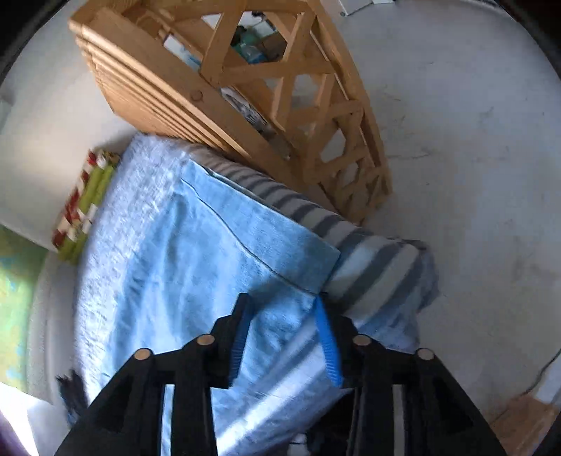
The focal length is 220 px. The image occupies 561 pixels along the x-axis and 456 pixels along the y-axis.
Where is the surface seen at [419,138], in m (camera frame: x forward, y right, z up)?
(0.583, 0.490, 0.362)

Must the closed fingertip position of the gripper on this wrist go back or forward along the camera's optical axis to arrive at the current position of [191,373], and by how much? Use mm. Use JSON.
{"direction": "back", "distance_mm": 71}

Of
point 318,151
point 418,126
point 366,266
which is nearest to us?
point 366,266

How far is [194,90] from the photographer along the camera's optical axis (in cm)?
15.6

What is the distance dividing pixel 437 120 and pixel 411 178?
306 millimetres

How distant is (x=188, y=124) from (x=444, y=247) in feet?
2.11

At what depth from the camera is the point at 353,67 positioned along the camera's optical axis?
0.25 metres

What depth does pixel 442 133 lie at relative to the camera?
0.54m

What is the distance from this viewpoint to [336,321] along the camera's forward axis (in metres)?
0.09

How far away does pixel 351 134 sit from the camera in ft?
1.10

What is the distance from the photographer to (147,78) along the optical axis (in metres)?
0.14

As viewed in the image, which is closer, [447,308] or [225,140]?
[225,140]

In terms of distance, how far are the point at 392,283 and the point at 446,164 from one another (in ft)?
2.22

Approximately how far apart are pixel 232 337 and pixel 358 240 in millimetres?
87

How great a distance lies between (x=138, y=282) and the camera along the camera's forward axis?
0.24 m

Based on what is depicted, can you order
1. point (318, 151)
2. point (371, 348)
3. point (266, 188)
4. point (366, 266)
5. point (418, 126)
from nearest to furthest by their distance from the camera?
point (371, 348), point (366, 266), point (266, 188), point (318, 151), point (418, 126)

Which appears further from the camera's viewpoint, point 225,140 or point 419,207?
point 419,207

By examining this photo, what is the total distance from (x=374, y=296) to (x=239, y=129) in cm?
20.6

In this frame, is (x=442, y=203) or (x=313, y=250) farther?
(x=442, y=203)

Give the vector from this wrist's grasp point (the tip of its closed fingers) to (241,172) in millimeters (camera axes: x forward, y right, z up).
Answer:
(83, -41, 107)

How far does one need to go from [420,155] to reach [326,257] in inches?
27.29

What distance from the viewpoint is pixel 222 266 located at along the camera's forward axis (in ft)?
0.54

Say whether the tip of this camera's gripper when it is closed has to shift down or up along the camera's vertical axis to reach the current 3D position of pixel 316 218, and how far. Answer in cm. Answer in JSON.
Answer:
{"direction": "up", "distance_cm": 5.1}

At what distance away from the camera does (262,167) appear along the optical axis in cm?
25.6

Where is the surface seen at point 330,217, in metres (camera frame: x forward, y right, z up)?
(0.144, 0.034, 0.016)

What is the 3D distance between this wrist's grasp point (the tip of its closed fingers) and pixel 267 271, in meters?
0.02

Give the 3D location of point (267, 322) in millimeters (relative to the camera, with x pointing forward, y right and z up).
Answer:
(125, -8, -49)
